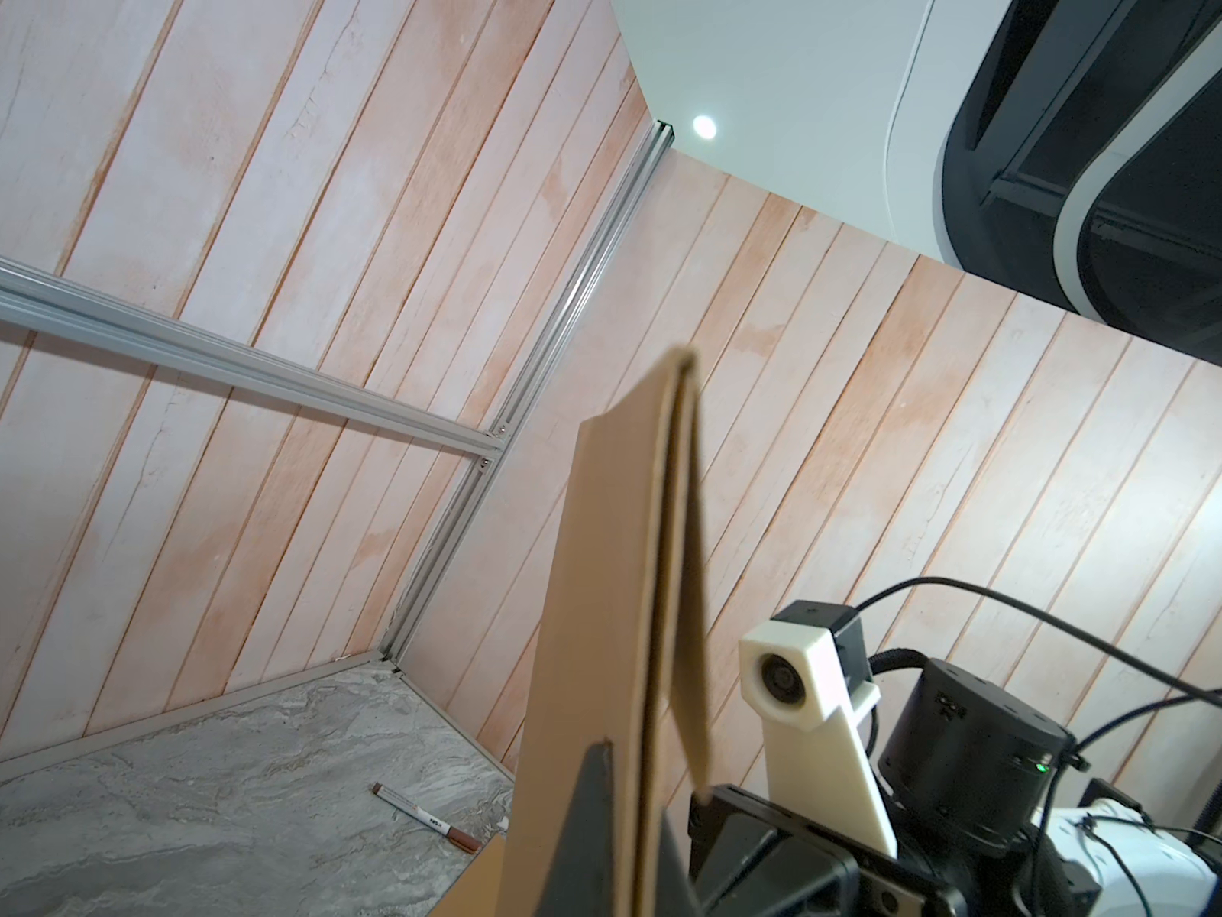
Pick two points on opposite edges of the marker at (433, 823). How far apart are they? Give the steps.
True span: about 14.1 cm
Edge pixels: (371, 787), (478, 850)
Span in the image = sqrt((478 - 371)^2 + (850 - 787)^2) = 124 px
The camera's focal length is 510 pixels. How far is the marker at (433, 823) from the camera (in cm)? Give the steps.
Distance = focal length * true span / span in the image = 510 * 14.1 / 124 = 58.0 cm
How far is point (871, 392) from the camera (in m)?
0.75
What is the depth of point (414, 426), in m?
0.69
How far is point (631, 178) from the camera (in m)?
0.85
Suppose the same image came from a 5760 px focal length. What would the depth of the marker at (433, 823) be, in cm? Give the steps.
Distance = focal length * true span / span in the image = 5760 * 14.1 / 124 = 655.0 cm
